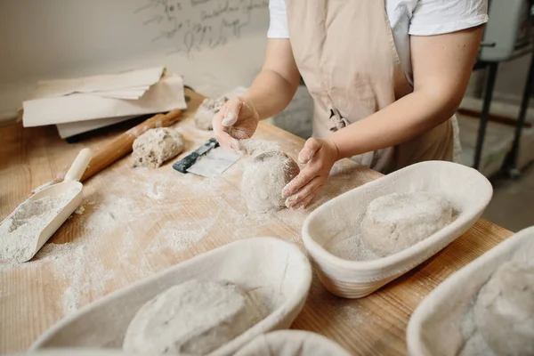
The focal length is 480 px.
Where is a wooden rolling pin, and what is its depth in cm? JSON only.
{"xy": [120, 146], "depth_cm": 94.6}
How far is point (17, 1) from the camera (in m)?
1.09
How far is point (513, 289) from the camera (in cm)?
48.9
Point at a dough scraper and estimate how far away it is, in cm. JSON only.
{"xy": [207, 160], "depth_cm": 89.0}
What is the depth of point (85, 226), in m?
0.74
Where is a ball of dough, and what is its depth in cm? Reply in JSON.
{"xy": [403, 221], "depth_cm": 58.0}
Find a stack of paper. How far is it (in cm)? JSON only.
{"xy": [102, 99], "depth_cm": 102.7}
